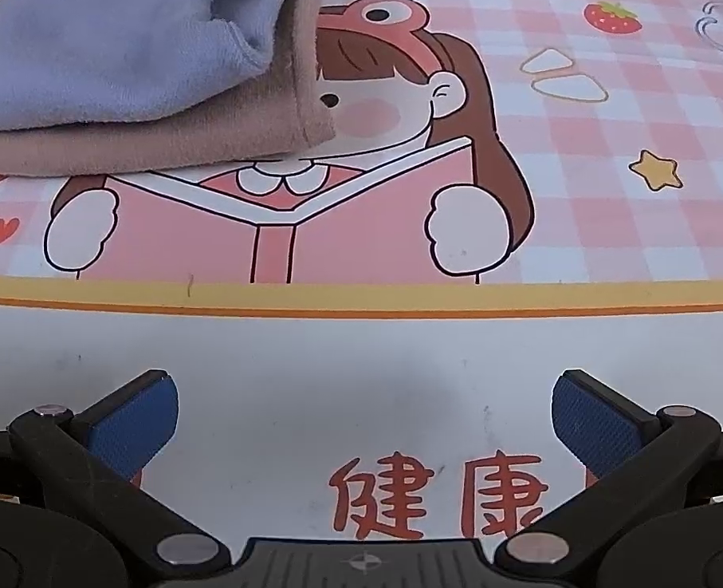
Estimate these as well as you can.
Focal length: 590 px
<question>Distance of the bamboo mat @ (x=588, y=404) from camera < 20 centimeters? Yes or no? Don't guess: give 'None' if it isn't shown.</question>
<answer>None</answer>
<question>Estimate the camera's range to the table mat @ (x=659, y=85). Report lengths in centimetres. Use a full sentence. Don't guess: give 'None' if it isn't shown.</question>
<answer>The camera's distance to the table mat @ (x=659, y=85) comes out to 27.4 centimeters.</answer>
